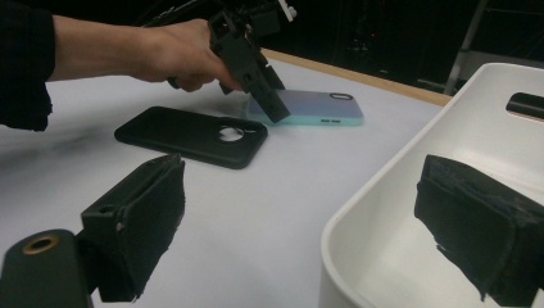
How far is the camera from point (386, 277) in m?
0.18

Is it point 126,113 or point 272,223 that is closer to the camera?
point 272,223

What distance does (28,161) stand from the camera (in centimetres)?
28.9

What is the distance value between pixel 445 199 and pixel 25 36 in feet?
1.00

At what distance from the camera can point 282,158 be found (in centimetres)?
29.1

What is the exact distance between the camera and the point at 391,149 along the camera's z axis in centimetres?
30.3

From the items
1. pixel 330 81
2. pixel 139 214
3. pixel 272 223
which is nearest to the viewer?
pixel 139 214

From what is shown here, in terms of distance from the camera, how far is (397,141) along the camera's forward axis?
315 mm

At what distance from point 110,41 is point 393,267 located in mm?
309

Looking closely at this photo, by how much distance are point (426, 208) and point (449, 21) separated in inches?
74.99

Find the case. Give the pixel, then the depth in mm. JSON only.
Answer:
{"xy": [308, 108], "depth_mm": 349}

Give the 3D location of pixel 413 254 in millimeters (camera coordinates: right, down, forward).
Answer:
(101, 71, 196)

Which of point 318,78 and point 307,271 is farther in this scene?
point 318,78

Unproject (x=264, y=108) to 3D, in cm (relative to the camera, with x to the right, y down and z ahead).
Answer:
(-0.7, -5.2, 31.6)

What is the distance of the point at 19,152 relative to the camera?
0.30m

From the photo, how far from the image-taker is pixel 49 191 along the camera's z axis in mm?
253

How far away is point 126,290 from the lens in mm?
65

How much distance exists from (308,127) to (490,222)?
28.0 centimetres
